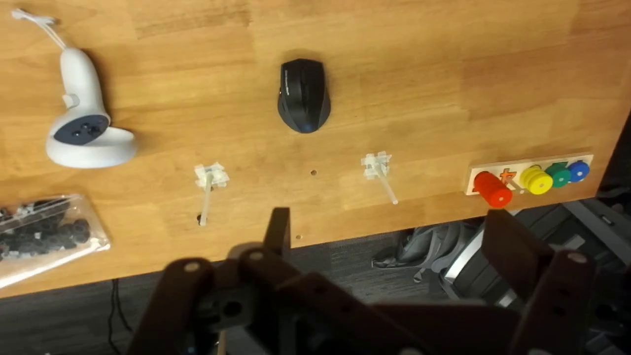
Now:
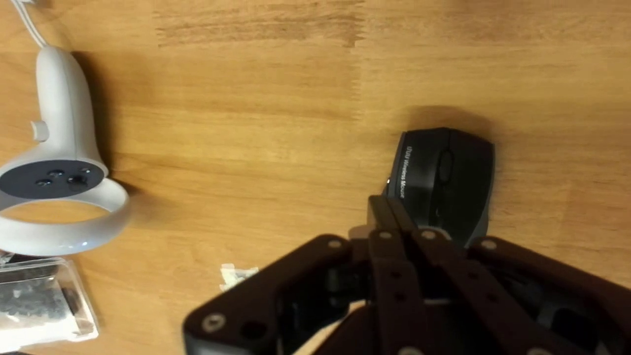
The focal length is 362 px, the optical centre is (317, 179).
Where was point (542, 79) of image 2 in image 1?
[334, 30]
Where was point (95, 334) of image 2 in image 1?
[109, 246]
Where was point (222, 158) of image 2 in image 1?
[186, 98]
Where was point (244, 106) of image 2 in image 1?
[195, 65]
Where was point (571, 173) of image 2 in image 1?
[358, 71]
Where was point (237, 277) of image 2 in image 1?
[206, 172]
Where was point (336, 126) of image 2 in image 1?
[248, 68]
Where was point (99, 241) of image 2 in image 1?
[129, 157]
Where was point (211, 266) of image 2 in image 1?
[187, 170]
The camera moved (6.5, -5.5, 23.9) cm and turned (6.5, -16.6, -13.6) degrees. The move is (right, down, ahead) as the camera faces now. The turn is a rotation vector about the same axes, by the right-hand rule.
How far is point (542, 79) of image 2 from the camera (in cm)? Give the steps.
In image 1: (334, 30)
Lens distortion: small
With the camera's turn undone = (334, 30) rotated by (-6.5, 16.6, 13.6) degrees = (472, 88)
Disparity in x = 472 − 542 = -70 px
Pixels from centre = 472 − 317 = 155 px
Depth = (focal length × move right − pixels from centre × move ahead) ÷ disparity = (362 × 6.5 − 155 × 23.9) ÷ (-70) = (2353 − 3704.5) ÷ (-70) = -1351.5 ÷ (-70) = 19.3 cm
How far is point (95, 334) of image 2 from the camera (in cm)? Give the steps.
In image 1: (109, 246)
Lens distortion: small
With the camera's turn undone = (109, 246) rotated by (-6.5, 16.6, 13.6) degrees = (215, 244)
Disparity in x = 215 − 95 = 120 px
Pixels from centre = 215 − 317 = -102 px
Depth = (focal length × move right − pixels from centre × move ahead) ÷ disparity = (362 × 6.5 − (-102) × 23.9) ÷ 120 = (2353 − (-2437.8)) ÷ 120 = 4790.8 ÷ 120 = 39.9 cm
